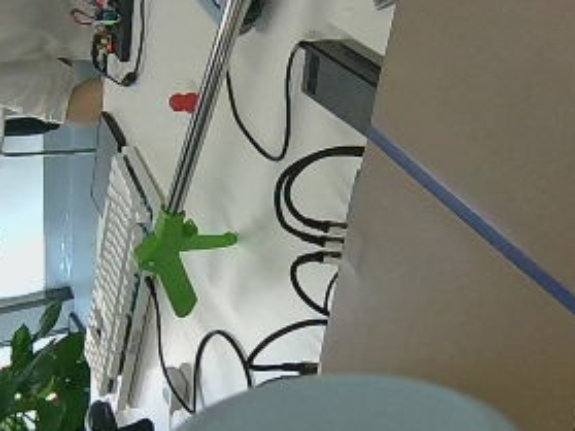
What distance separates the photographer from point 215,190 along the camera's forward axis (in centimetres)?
106.1

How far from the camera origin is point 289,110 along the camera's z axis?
0.89m

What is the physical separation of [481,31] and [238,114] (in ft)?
1.51

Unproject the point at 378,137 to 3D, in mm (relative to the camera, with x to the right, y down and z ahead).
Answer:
(61, -53, 653)

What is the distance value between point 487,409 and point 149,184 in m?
1.08

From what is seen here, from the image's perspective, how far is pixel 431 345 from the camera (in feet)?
2.09

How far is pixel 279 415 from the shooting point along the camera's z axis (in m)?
0.14

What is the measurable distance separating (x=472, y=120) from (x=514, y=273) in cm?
9.3

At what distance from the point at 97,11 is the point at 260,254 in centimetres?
43.3

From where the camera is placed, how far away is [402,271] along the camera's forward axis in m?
0.65

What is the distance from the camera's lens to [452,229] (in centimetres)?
60.2

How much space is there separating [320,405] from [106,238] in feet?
3.98

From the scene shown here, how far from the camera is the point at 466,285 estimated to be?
59.8 centimetres

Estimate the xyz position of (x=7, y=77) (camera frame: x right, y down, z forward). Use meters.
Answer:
(-0.452, -0.222, 1.552)

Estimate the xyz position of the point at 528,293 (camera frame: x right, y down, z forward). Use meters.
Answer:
(0.139, 0.045, 0.552)

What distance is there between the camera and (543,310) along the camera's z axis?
0.54m

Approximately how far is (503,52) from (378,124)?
0.13m

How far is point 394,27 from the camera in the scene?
24.32 inches
